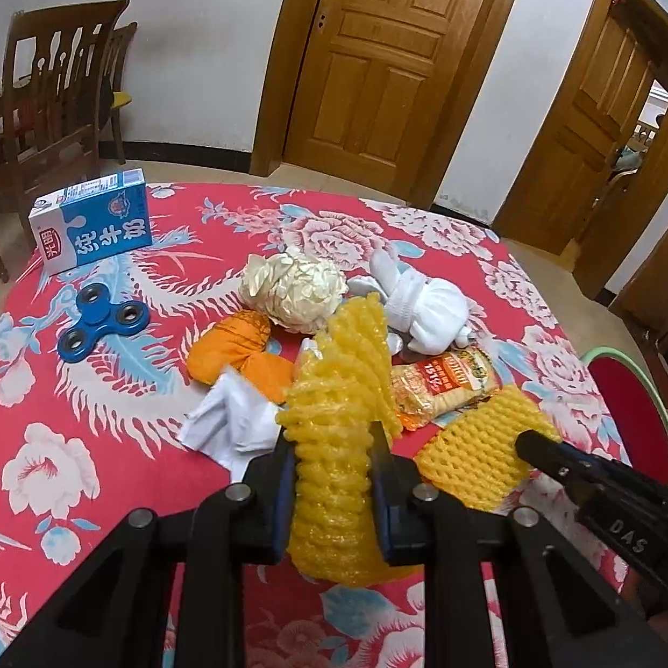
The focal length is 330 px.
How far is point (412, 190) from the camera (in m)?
1.68
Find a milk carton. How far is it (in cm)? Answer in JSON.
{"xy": [93, 226], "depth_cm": 20.5}
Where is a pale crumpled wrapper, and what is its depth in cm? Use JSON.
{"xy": [292, 285], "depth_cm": 18.6}
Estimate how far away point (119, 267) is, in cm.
22.9
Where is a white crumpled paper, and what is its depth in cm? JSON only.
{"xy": [227, 419], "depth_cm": 15.4}
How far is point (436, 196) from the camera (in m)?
1.54
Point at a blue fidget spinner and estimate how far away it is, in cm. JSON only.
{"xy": [101, 322], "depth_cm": 18.3}
